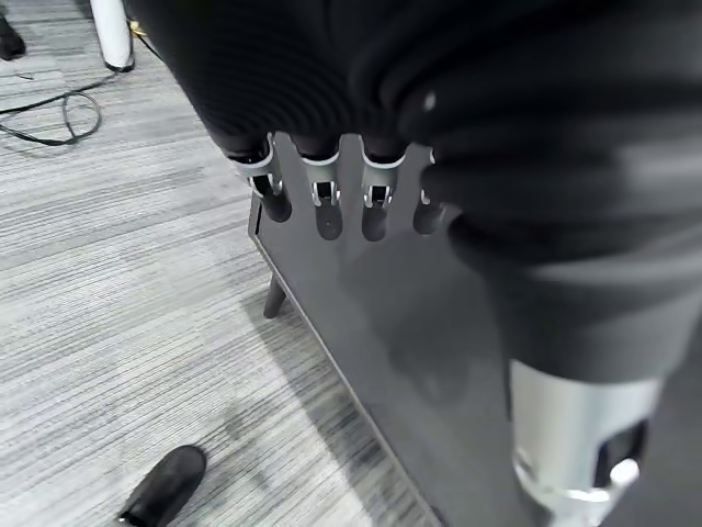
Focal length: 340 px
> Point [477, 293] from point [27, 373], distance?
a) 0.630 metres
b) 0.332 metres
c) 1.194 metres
a) 0.630 metres
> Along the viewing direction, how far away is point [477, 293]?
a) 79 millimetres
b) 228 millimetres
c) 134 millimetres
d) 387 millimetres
b) 228 millimetres
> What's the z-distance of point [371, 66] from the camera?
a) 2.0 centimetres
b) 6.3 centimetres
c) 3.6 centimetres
b) 6.3 centimetres
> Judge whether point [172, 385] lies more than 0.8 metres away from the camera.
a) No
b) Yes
a) No
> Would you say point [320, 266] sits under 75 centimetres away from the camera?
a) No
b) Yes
b) Yes
